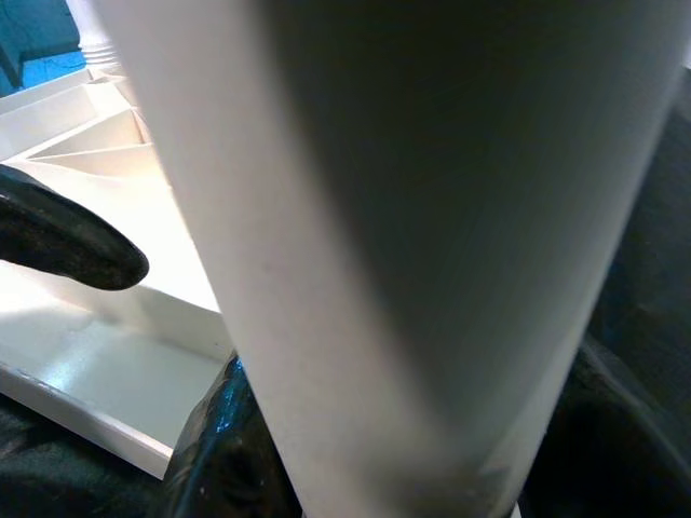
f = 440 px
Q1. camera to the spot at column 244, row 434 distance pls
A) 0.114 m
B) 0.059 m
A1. B

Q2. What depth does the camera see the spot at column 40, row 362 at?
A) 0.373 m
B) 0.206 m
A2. B

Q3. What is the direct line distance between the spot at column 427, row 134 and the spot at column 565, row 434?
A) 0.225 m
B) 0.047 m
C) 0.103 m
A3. B

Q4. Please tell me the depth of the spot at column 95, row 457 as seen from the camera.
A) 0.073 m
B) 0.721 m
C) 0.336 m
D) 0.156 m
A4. D

